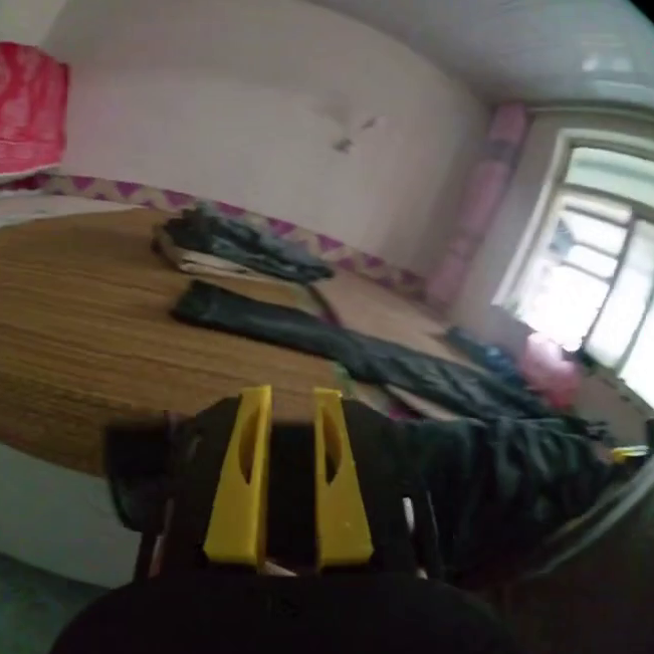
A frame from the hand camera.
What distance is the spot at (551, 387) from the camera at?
112.6 centimeters
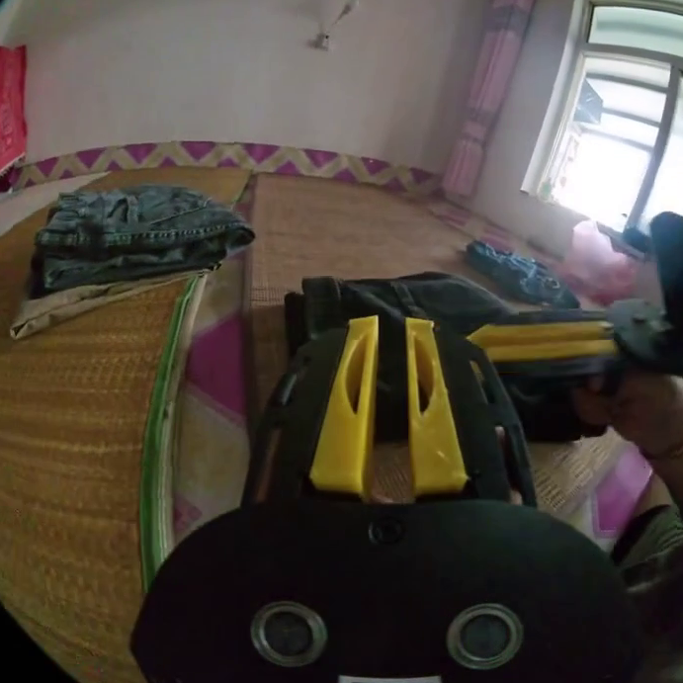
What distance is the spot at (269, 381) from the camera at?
31.3 centimeters
